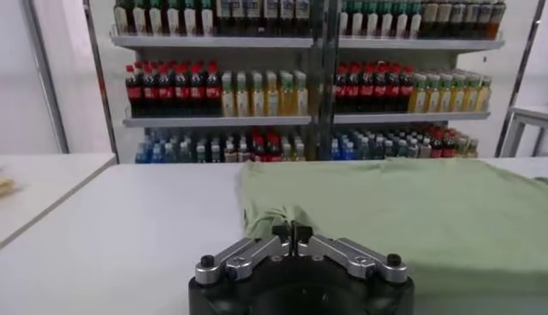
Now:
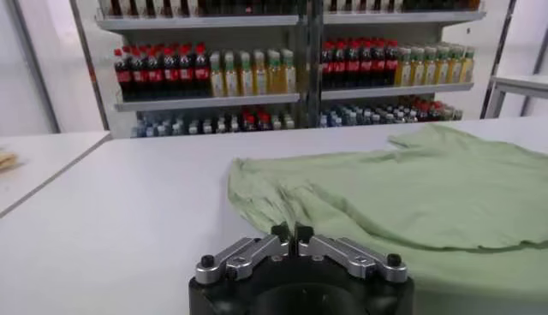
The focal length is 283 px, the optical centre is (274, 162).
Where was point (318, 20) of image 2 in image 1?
[333, 43]
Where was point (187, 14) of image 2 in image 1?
[202, 34]
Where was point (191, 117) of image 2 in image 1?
[199, 135]
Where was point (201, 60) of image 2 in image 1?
[213, 79]
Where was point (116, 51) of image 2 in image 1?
[128, 67]
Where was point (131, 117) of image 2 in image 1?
[139, 133]
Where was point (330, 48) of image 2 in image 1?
[343, 71]
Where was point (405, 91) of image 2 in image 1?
[419, 117]
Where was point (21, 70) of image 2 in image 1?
[34, 81]
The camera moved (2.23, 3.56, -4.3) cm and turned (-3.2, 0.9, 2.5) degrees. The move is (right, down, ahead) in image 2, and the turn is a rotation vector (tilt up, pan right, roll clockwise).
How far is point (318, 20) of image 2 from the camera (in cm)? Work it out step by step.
Match in image 1: (333, 43)
Lens distortion: small
Without the rotation = (333, 43) rotated by (3.2, -0.9, -2.5) degrees = (324, 22)
Shift in x = 324 - 318 = 6 px, too small to triangulate
Depth by eye ≈ 124.8 cm
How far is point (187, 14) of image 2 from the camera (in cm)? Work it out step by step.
Match in image 1: (202, 34)
Lens distortion: small
Without the rotation = (202, 34) rotated by (3.2, -0.9, -2.5) degrees = (189, 17)
Shift in y = 17 - 14 = 3 px, too small to triangulate
Depth by eye ≈ 130.0 cm
